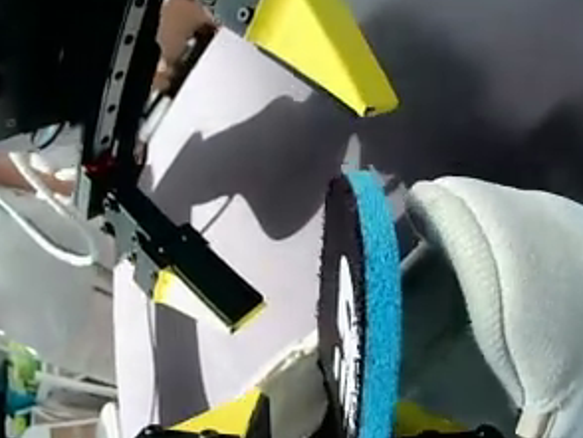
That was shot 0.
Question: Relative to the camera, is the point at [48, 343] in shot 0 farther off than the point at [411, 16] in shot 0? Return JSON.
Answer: {"estimate": true}

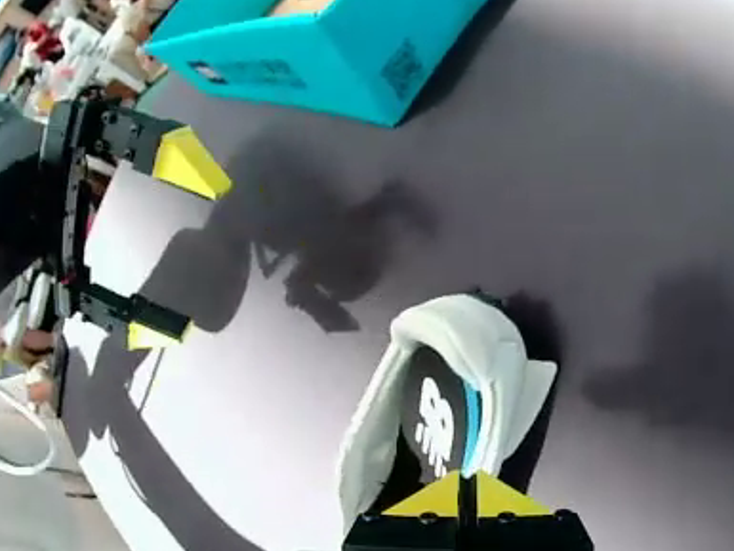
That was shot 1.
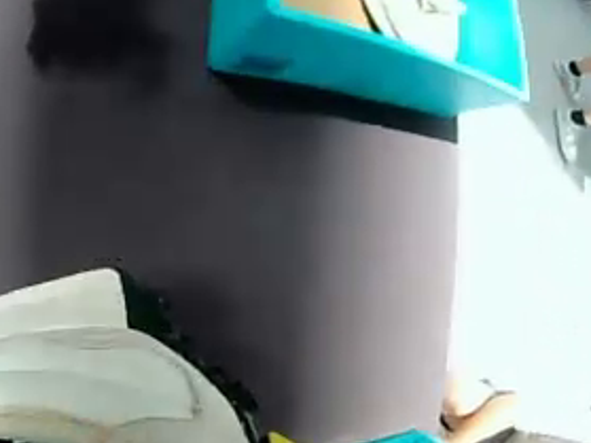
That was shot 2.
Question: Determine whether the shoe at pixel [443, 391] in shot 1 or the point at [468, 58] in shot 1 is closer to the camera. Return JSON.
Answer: {"estimate": "shoe at pixel [443, 391] in shot 1"}

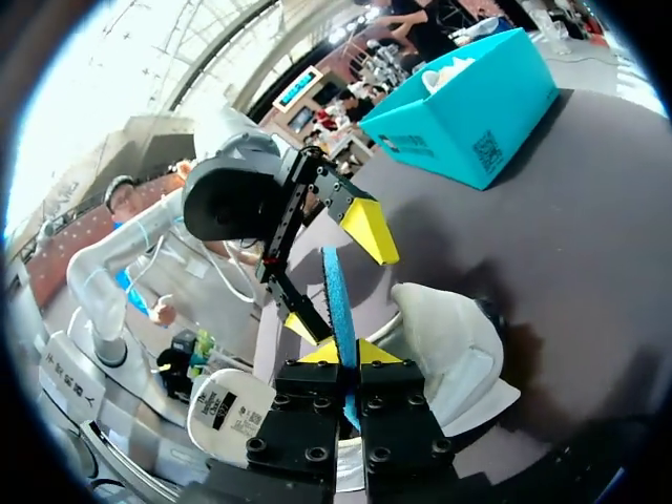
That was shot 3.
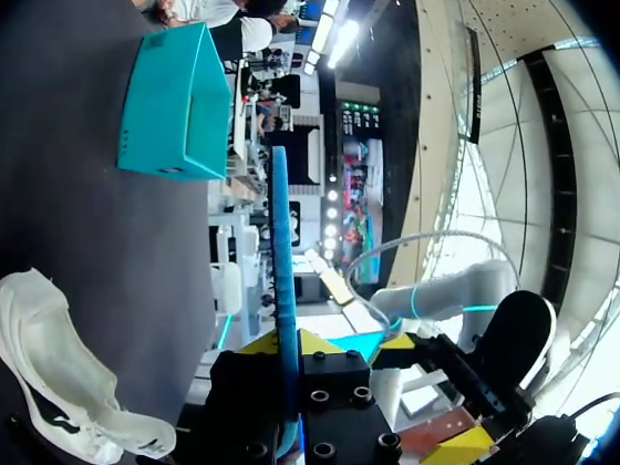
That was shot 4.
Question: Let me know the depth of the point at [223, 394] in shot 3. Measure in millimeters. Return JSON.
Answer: {"estimate_mm": 122}

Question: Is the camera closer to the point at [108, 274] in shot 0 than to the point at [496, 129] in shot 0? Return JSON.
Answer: {"estimate": false}

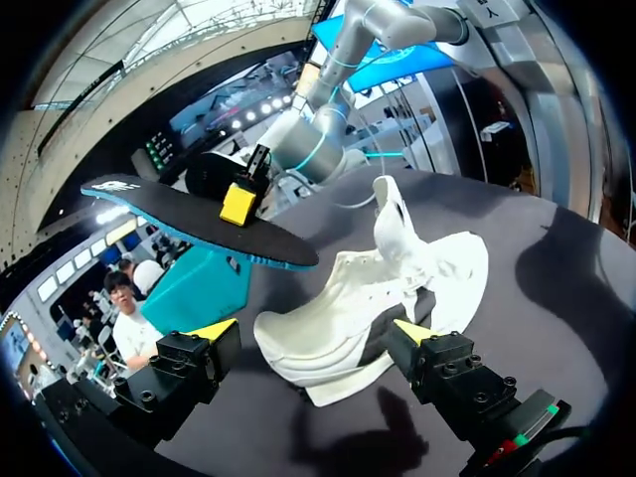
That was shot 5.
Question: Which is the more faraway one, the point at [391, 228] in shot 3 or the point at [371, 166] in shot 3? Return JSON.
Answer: {"estimate": "point at [371, 166] in shot 3"}

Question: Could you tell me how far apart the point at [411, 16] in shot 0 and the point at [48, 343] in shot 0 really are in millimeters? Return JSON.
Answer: {"estimate_mm": 969}

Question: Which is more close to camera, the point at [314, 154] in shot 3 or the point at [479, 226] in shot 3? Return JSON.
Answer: {"estimate": "point at [314, 154] in shot 3"}

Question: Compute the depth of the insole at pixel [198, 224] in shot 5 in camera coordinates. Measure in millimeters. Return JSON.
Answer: {"estimate_mm": 132}

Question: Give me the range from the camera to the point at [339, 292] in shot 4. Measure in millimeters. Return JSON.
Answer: {"estimate_mm": 5740}

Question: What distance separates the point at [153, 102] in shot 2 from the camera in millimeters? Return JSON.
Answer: {"estimate_mm": 382}

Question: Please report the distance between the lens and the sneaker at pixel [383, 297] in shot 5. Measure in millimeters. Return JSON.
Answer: {"estimate_mm": 163}

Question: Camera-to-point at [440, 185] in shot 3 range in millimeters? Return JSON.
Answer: {"estimate_mm": 333}

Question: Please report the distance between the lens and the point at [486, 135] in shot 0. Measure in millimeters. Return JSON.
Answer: {"estimate_mm": 204}

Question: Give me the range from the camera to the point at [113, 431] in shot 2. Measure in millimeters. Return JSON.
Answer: {"estimate_mm": 62}

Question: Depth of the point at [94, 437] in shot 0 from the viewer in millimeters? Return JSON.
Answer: {"estimate_mm": 1656}

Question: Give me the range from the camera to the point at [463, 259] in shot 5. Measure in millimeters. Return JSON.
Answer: {"estimate_mm": 186}

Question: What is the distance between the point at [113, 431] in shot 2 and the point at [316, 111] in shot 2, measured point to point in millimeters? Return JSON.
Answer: {"estimate_mm": 427}

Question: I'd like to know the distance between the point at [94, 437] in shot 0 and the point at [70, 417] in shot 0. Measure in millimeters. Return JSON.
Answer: {"estimate_mm": 153}

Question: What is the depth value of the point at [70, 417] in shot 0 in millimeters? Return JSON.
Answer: {"estimate_mm": 1667}

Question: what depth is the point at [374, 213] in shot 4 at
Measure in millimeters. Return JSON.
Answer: {"estimate_mm": 6779}

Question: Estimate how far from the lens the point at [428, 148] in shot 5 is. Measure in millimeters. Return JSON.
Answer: {"estimate_mm": 1597}

